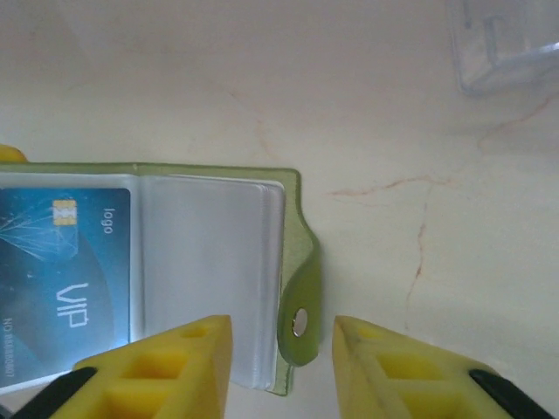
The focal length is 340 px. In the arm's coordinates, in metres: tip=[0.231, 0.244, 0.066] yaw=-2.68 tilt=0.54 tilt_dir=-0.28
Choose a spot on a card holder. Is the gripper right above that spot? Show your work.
Card holder: at (224, 243)
Spot straight below the gripper: (336, 276)
Error right in the image ~ -0.052 m
Error up in the image ~ 0.009 m
Image right, in the arm's axes = (cos(yaw), sin(yaw)) = (cos(-2.68), sin(-2.68)) = (-0.895, -0.445)
Image up, in the arm's axes = (-sin(yaw), cos(yaw)) = (0.445, -0.895)
Move = error right * image right + error up * image up = -0.052 * (-0.895, -0.445) + 0.009 * (0.445, -0.895) = (0.051, 0.015) m
New position = tip + move = (0.231, 0.244) + (0.051, 0.015) = (0.282, 0.259) m
Length of the move = sqrt(0.051**2 + 0.015**2) = 0.053 m
Lined up (within 0.02 m)? 0.053 >= 0.02, so no
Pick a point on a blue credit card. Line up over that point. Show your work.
Blue credit card: at (65, 237)
Spot straight below the gripper: (336, 276)
Error right in the image ~ -0.110 m
Error up in the image ~ 0.015 m
Image right, in the arm's axes = (cos(yaw), sin(yaw)) = (cos(-2.68), sin(-2.68)) = (-0.895, -0.445)
Image up, in the arm's axes = (-sin(yaw), cos(yaw)) = (0.445, -0.895)
Move = error right * image right + error up * image up = -0.110 * (-0.895, -0.445) + 0.015 * (0.445, -0.895) = (0.105, 0.036) m
New position = tip + move = (0.231, 0.244) + (0.105, 0.036) = (0.336, 0.280) m
Length of the move = sqrt(0.105**2 + 0.036**2) = 0.111 m
Already lined up (within 0.02 m)? 0.111 >= 0.02, so no
